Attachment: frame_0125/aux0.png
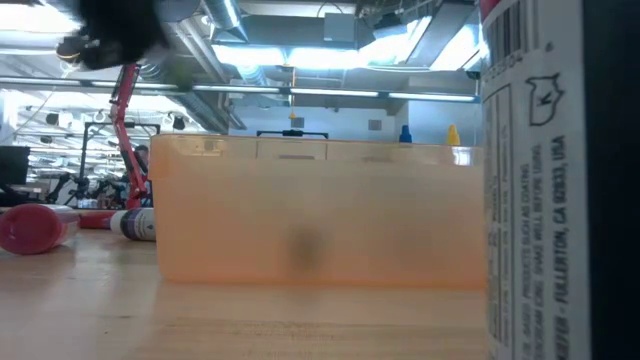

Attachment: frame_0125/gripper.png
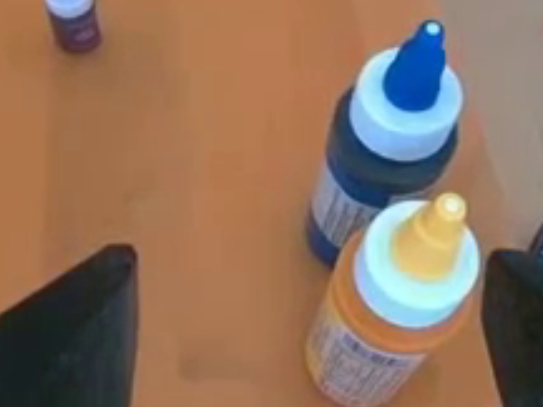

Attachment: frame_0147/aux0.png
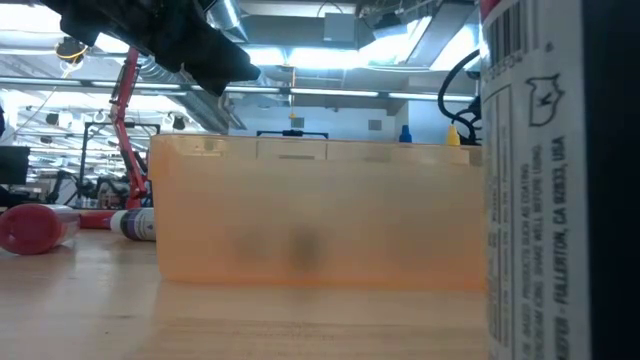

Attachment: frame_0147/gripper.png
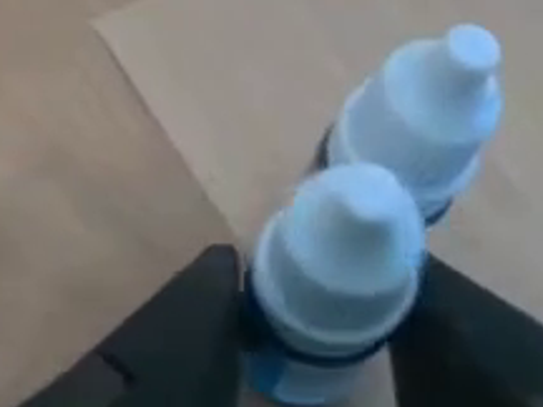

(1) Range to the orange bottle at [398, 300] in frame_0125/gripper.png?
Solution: Around 0.188 metres
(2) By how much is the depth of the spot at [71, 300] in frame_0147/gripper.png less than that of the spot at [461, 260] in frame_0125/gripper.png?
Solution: 0.073 metres
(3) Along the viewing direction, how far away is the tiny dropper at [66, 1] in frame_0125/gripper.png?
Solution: Around 0.291 metres
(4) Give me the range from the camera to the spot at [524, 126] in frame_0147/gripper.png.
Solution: Around 0.145 metres
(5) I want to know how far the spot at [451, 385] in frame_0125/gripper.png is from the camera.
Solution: Around 0.276 metres
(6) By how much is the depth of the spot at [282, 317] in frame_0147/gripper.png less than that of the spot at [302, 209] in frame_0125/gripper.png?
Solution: 0.208 metres
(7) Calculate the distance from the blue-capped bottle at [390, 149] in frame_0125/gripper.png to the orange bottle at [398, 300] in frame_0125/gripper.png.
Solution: Around 0.043 metres
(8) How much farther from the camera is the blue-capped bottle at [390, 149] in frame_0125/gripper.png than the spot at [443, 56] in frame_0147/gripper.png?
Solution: 0.123 metres
